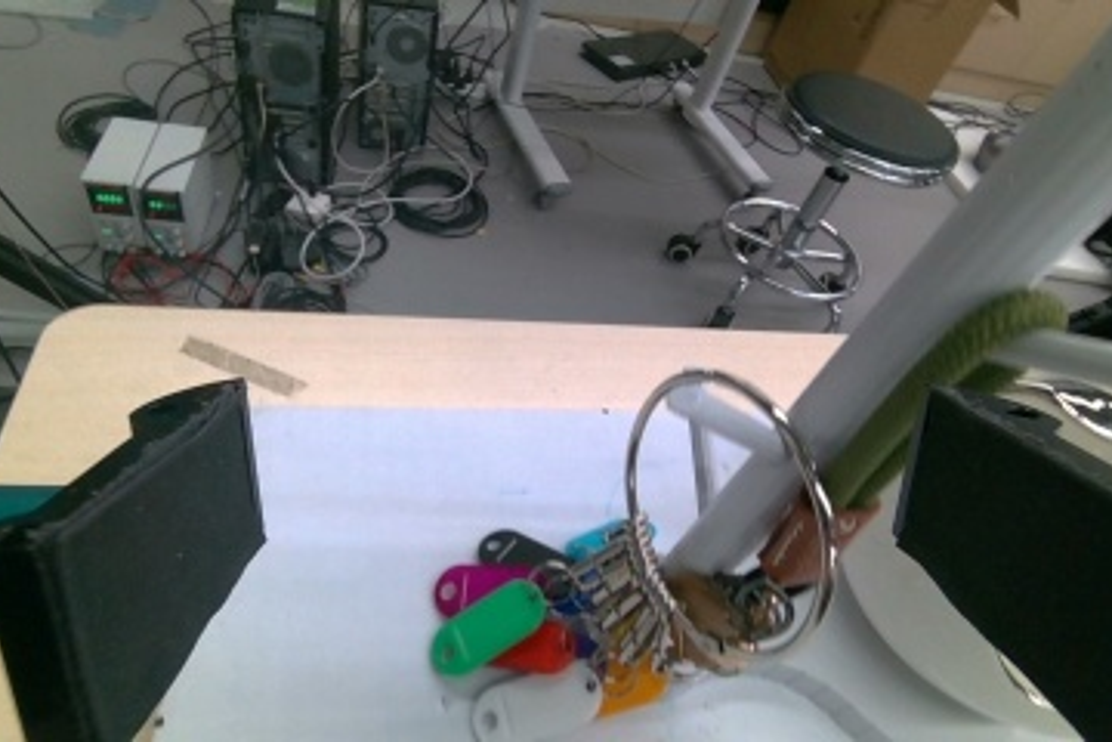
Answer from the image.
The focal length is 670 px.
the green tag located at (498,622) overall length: 48 millimetres.
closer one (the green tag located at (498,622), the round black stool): The green tag.
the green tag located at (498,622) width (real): 19 millimetres.
